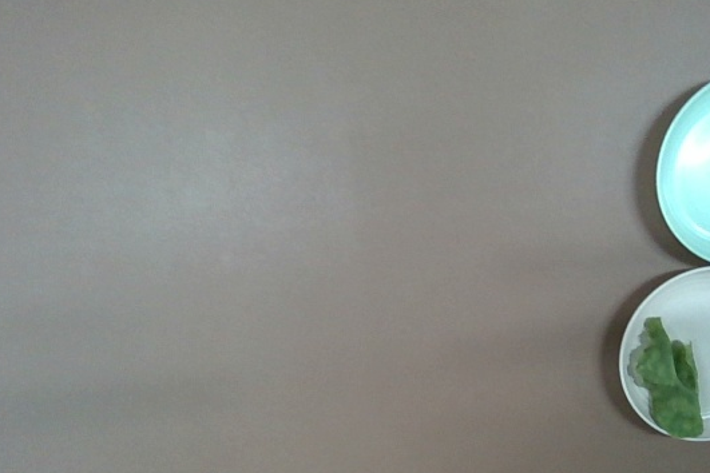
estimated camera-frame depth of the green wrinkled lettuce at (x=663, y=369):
0.554 meters
